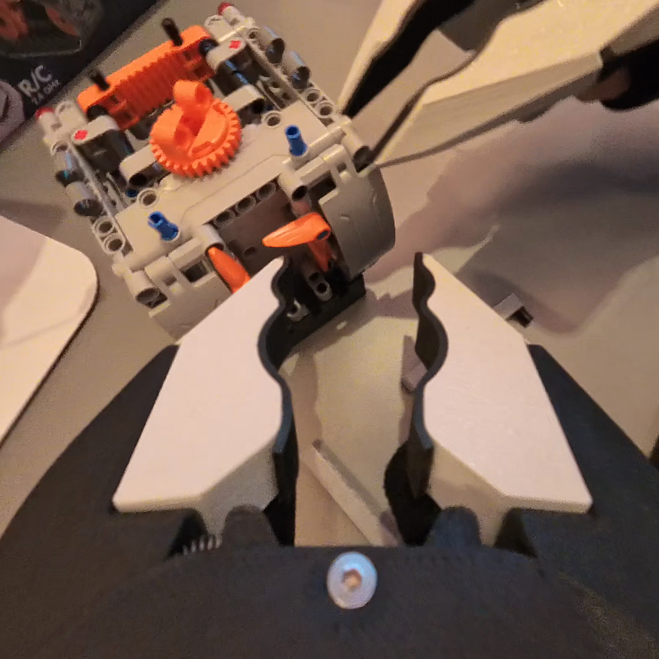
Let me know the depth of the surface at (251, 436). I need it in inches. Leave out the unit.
3
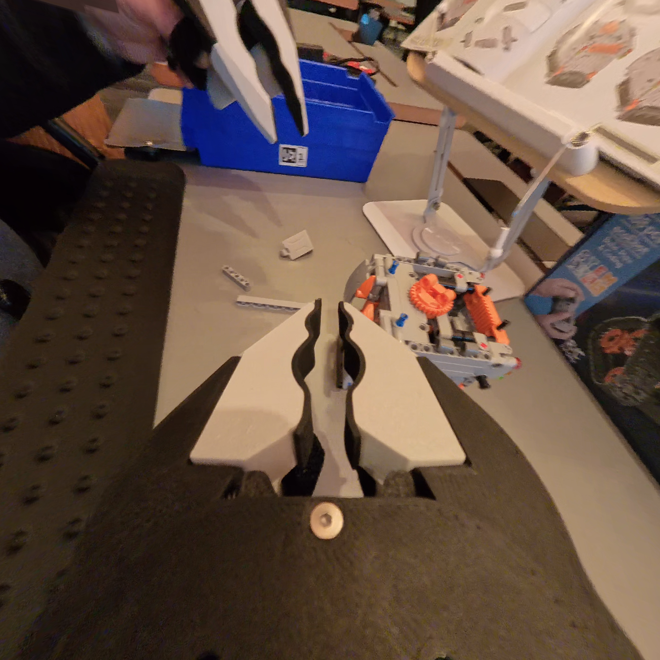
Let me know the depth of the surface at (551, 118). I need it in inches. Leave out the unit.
8
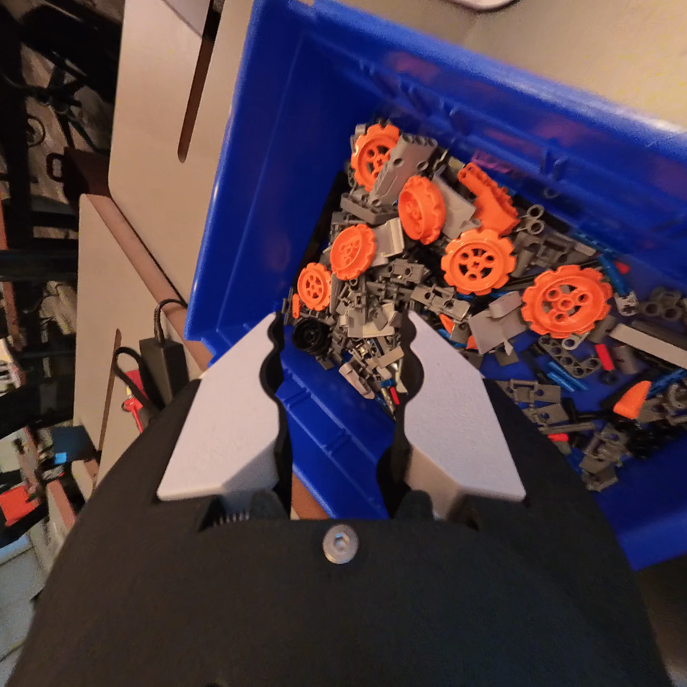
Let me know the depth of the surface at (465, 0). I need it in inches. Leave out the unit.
6
